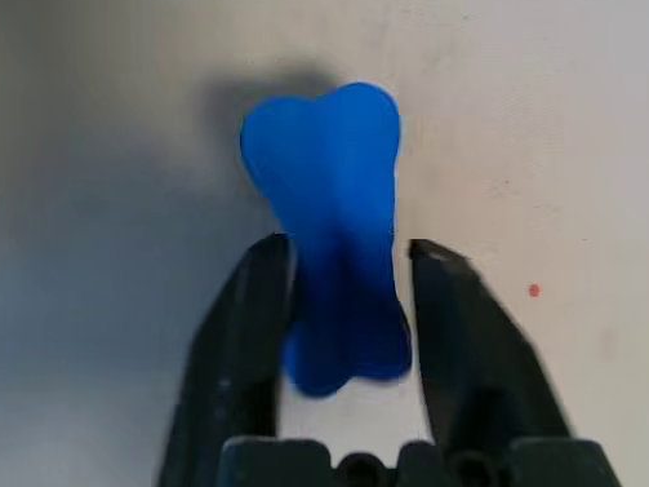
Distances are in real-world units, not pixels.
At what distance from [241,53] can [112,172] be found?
0.156ft

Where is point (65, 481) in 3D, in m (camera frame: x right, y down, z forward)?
(-0.080, 0.073, 0.157)

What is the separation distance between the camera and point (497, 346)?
0.086 metres

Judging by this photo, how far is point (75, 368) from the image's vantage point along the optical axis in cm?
15.0

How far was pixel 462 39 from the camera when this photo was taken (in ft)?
0.432

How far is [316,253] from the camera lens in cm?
11.2

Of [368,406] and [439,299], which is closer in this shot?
[439,299]

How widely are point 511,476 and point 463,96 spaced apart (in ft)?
0.327

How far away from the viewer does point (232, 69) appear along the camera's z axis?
13.0 centimetres

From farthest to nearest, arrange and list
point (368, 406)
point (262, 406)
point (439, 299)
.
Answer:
point (368, 406)
point (439, 299)
point (262, 406)

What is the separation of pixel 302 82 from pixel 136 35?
45mm

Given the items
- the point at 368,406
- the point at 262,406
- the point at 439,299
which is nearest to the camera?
the point at 262,406

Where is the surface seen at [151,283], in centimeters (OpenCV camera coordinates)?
(-5.0, 1.1, 14.5)

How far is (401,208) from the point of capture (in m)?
0.142

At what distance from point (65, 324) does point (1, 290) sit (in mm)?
21

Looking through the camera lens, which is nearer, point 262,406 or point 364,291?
point 262,406

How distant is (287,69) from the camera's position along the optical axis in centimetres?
13.1

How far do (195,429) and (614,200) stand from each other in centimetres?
12.9

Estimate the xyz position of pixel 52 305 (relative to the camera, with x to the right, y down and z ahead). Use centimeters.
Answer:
(-7.9, 1.8, 14.6)

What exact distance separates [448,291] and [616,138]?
3.07 inches

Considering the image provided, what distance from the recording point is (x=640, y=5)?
0.433 ft

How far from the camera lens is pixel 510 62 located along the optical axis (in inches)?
5.26
